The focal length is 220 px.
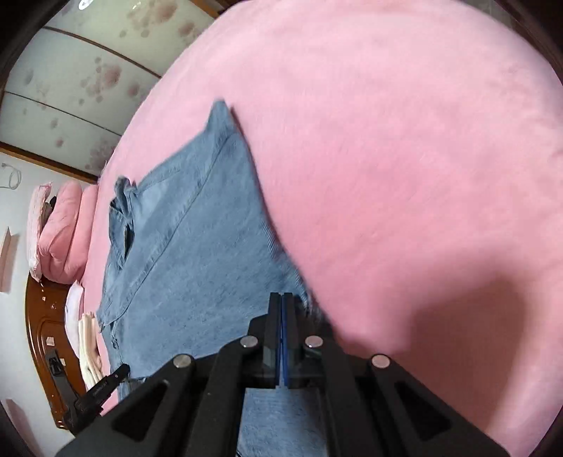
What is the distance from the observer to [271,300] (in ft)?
0.361

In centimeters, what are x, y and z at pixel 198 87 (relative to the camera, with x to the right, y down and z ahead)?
(-15.6, -28.8, 30.2)

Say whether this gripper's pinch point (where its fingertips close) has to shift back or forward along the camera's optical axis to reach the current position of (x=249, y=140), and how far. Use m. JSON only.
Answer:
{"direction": "forward", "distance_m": 0.035}

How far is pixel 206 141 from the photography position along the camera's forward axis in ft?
0.644

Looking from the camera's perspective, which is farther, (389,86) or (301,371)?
(389,86)

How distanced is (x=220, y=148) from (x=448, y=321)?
0.203 meters

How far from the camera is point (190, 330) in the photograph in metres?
0.164

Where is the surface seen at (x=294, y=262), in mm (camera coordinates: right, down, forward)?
(6, 11, 119)

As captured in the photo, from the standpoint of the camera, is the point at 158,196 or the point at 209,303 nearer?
the point at 209,303

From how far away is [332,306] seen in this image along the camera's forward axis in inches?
4.05

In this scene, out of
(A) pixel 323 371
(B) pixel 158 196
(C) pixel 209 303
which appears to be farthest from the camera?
(B) pixel 158 196

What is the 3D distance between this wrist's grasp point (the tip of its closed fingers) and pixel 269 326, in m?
0.041

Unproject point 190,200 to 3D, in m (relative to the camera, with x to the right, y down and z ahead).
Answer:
(-0.088, -0.041, 0.193)

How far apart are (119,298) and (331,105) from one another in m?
0.398

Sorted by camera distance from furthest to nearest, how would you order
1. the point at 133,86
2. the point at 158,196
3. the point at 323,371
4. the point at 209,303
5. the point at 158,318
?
1. the point at 133,86
2. the point at 158,196
3. the point at 158,318
4. the point at 209,303
5. the point at 323,371

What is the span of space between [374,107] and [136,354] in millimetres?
376

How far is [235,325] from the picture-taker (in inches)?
5.35

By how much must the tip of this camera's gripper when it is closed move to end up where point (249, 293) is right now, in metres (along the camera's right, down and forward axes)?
(-0.022, -0.005, 0.005)

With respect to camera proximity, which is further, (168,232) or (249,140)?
(168,232)

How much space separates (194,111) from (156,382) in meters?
0.344

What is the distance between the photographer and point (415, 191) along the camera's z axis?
87mm

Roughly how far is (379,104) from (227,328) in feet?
0.583

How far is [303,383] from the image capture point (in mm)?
66

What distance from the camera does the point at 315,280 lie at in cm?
11.0

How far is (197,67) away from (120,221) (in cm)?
40.6

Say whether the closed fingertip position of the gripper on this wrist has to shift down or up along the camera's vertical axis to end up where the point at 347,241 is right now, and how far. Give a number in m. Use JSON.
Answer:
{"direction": "up", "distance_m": 0.037}

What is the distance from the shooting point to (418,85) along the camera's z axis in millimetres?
88
